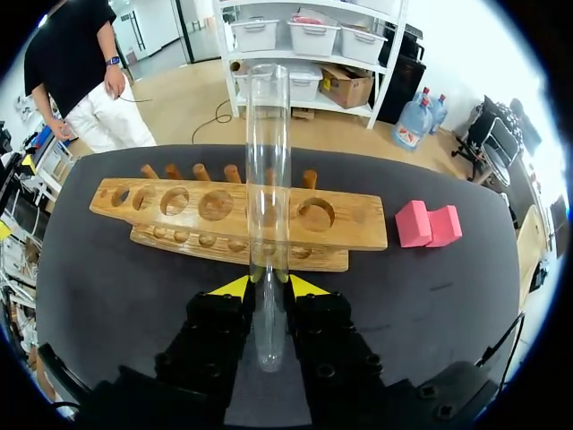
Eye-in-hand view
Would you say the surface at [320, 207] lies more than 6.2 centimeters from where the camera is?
Yes.
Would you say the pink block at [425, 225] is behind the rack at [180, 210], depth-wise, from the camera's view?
Yes.
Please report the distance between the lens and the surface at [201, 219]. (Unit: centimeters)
10.6 centimeters.
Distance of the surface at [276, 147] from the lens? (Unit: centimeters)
8.7 centimeters.
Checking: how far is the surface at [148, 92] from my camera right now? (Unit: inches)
77.2 inches.
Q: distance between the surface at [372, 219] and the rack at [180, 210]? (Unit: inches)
4.7 inches.
